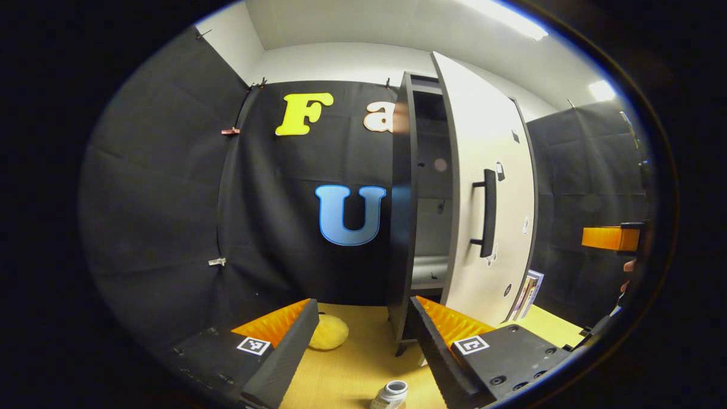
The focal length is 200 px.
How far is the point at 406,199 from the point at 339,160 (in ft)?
1.730

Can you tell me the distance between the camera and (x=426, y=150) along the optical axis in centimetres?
71.3

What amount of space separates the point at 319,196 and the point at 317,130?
1.261 feet

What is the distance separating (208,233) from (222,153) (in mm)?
447

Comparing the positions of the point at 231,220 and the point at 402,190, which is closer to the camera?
the point at 402,190

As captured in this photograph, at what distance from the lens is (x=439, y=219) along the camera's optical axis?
0.704 m

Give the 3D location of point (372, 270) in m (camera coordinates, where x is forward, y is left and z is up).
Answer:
(0.868, -0.044, -0.356)

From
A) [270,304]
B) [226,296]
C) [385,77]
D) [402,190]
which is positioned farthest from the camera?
[385,77]

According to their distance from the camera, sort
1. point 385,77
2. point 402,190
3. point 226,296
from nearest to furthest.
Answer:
1. point 402,190
2. point 226,296
3. point 385,77

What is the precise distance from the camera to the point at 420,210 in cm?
70.5

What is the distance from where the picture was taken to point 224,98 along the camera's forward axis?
64.2 cm

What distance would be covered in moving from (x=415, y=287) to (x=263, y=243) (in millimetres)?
743

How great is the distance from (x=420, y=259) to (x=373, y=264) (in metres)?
0.297

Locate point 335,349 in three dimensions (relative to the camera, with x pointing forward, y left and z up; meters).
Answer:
(0.475, 0.096, -0.560)

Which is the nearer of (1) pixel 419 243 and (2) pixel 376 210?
(1) pixel 419 243

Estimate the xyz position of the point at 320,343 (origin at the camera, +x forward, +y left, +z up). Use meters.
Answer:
(0.444, 0.135, -0.497)

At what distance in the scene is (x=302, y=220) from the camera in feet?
2.780

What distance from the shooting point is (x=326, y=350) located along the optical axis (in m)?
0.463

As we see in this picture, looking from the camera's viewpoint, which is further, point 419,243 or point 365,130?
point 365,130

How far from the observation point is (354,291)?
2.824 feet

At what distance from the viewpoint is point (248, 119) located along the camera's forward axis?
0.821m

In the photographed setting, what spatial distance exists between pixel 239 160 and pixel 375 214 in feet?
2.460

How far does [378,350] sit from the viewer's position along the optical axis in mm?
475
